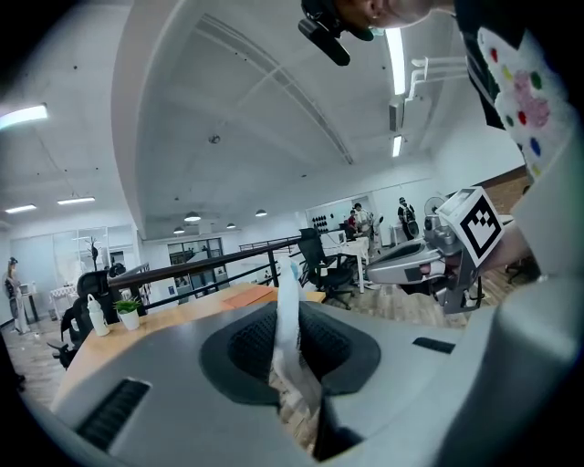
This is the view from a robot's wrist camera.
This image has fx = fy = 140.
Question: What margin of depth does pixel (391, 209) have over pixel (313, 278) in meters?
Answer: 2.58

Question: Is pixel (296, 207) less than 11 m away from where the picture was taken?
Answer: Yes

Question: distance camera pixel (301, 112)
Give it in meters.
Answer: 2.41

Question: Tell me the distance from the viewpoint to pixel (399, 182). Give it in meters.
Answer: 4.22

Question: Given pixel (240, 227) and pixel (234, 128), return the one closer to the camera.
Answer: pixel (234, 128)

Question: Measure pixel (313, 278) to pixel (301, 112), straight line. Give it in meters.
Answer: 3.33

